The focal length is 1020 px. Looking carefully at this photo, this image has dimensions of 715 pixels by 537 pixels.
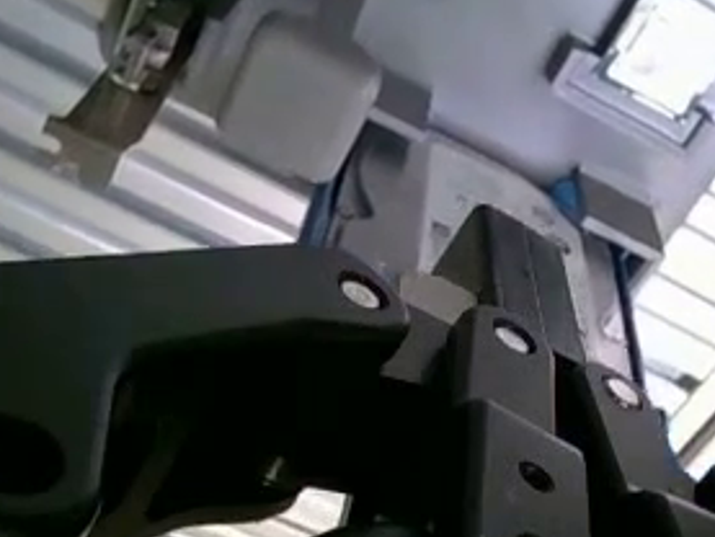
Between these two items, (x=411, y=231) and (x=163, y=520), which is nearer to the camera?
(x=163, y=520)

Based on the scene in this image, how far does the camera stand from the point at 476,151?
36.6 centimetres

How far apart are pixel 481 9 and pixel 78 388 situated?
0.936 ft

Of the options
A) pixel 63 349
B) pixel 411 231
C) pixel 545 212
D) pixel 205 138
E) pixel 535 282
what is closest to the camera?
pixel 63 349

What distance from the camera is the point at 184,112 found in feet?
1.245

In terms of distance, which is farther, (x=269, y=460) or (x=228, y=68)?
(x=228, y=68)

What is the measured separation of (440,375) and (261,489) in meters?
0.023

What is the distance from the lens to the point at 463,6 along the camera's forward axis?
0.341 m

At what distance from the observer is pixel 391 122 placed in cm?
32.6

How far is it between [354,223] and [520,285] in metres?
0.151

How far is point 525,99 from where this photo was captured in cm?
35.5

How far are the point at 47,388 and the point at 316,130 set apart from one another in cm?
15.1

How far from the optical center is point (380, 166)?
0.321 m

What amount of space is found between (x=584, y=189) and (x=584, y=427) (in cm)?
24.7

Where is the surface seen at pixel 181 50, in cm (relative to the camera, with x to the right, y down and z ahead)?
(-5.2, -6.5, 31.5)

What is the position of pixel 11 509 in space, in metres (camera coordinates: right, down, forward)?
(-0.022, 0.016, 0.067)

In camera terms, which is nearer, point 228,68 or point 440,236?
point 440,236

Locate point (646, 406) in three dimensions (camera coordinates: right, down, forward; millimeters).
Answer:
(36, 17, 124)

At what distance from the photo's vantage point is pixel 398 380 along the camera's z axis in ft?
0.360

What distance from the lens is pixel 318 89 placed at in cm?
21.9

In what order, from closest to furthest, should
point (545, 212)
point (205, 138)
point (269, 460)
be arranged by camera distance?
point (269, 460), point (545, 212), point (205, 138)

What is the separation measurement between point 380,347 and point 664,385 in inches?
13.36

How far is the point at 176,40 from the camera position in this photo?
1.021 ft
